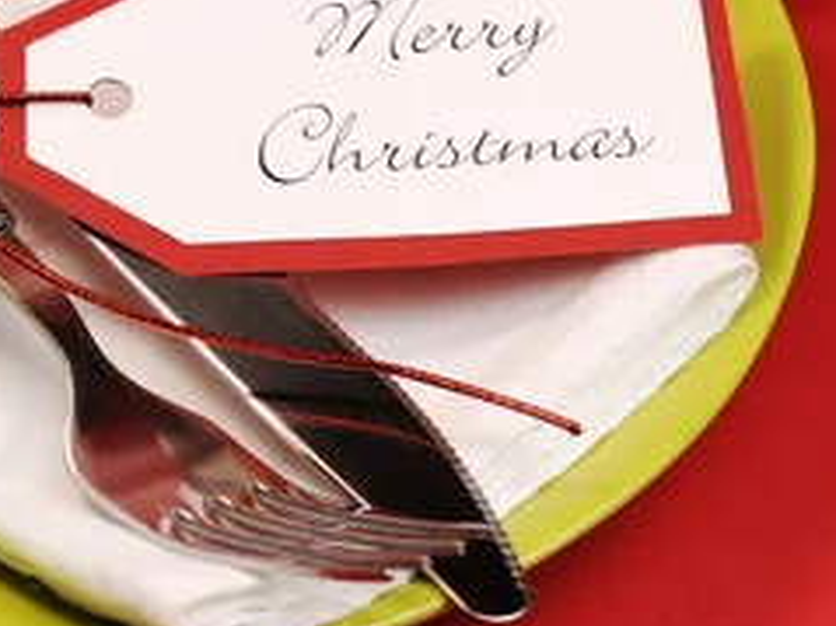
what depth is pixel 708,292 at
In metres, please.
0.66 metres
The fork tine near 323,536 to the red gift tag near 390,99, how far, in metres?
0.09 metres
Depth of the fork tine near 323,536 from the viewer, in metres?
0.61 metres
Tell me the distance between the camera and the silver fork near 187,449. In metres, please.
0.63 metres
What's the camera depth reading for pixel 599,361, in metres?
0.65 metres
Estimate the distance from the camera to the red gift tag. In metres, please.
0.67 metres
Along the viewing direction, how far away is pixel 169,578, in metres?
0.61 metres
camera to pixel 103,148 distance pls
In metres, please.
0.65 metres
